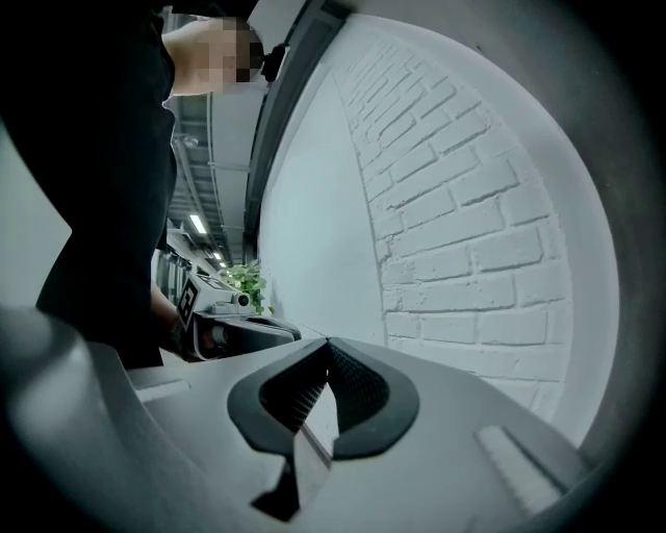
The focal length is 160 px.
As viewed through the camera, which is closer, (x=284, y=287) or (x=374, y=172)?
(x=374, y=172)

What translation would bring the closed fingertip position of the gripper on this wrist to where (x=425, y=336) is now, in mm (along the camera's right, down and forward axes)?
(205, 103, 189)

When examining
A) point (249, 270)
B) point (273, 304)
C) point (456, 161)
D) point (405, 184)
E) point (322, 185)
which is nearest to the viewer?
point (456, 161)

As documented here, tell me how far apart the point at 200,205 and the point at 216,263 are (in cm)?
316.4

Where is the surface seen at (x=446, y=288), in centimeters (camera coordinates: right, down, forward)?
(21.8, 4.6, 26.2)

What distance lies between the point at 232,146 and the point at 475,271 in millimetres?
2501

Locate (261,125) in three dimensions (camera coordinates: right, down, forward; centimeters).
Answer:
(-89.7, -174.3, 148.2)

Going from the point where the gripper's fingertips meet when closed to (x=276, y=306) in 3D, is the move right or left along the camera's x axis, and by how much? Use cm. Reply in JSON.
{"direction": "left", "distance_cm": 55.9}

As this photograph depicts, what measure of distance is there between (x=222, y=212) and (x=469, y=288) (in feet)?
12.434

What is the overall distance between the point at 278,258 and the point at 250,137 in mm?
1576

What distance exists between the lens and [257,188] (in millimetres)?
2637

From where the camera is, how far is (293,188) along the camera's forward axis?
105.9 centimetres

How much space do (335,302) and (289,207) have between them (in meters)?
0.855

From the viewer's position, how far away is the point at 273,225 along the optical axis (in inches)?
65.38

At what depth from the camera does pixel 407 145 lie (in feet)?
1.031

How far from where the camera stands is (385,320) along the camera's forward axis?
1.273ft

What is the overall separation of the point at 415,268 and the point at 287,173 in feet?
4.492

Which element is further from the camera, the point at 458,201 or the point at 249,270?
the point at 249,270

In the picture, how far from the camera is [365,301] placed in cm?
45.1

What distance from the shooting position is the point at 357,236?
0.483 metres

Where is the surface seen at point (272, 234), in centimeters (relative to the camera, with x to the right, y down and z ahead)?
(-70.4, -34.4, 172.0)

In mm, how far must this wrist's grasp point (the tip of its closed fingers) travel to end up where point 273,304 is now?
1711

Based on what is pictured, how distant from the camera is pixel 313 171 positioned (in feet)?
2.547

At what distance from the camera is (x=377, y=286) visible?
414mm

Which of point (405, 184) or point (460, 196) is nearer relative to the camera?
point (460, 196)

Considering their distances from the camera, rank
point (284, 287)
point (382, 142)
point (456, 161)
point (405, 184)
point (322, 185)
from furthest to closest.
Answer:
point (284, 287), point (322, 185), point (382, 142), point (405, 184), point (456, 161)

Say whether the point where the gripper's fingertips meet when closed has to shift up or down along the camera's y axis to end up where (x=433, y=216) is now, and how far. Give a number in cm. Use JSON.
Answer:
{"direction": "up", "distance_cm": 15.3}
